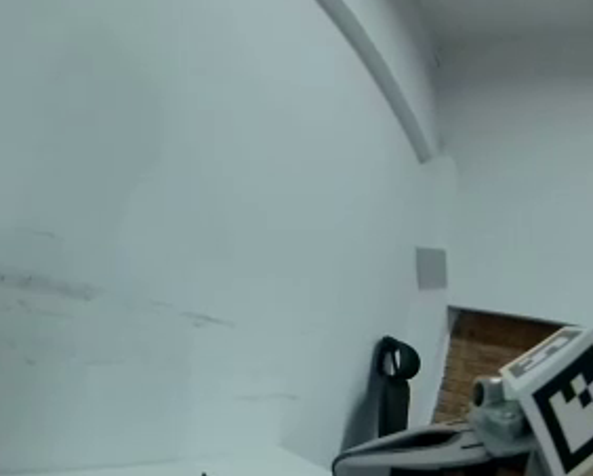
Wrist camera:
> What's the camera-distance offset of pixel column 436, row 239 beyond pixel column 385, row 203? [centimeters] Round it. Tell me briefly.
By about 45 cm.
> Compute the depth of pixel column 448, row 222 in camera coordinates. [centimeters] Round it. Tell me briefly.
Roughly 184 cm.
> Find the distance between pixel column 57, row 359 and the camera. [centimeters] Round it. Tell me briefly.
33 cm, roughly.
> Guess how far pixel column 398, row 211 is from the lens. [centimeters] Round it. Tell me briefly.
Roughly 150 cm from the viewpoint.
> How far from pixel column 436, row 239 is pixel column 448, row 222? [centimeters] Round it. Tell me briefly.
Close to 12 cm.
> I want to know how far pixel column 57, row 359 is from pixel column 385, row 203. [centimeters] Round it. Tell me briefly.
Close to 128 cm.
